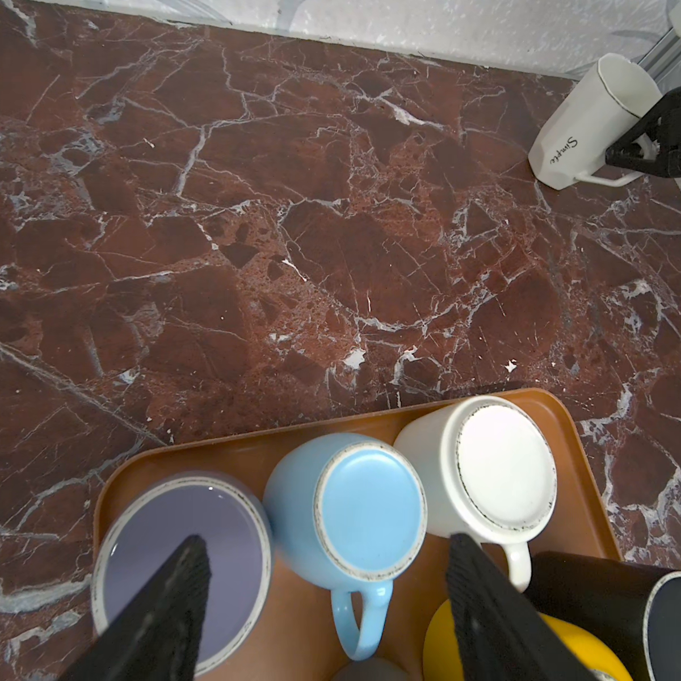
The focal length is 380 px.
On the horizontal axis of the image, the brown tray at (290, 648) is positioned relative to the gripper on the left.
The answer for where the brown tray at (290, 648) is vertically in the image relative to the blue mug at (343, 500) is down.
